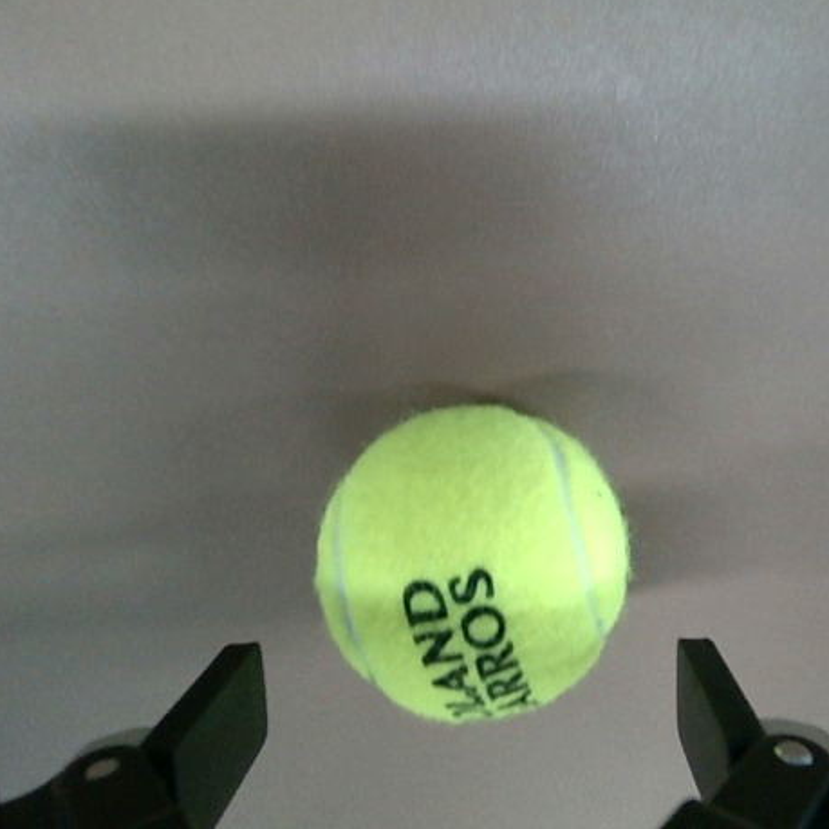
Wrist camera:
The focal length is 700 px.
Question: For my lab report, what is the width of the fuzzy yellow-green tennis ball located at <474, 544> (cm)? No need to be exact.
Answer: Probably around 6 cm.

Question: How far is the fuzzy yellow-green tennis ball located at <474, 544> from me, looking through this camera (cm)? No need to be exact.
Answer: The fuzzy yellow-green tennis ball located at <474, 544> sits about 13 cm away.

